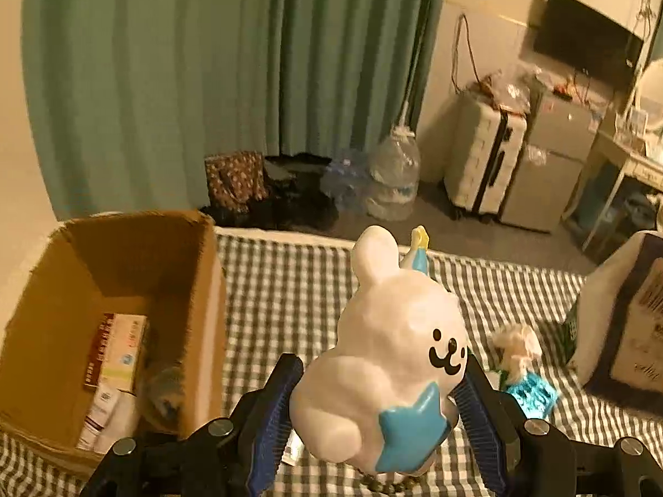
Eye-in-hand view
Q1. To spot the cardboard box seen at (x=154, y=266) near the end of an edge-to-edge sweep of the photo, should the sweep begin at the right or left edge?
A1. right

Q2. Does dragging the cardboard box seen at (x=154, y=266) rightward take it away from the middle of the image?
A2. no

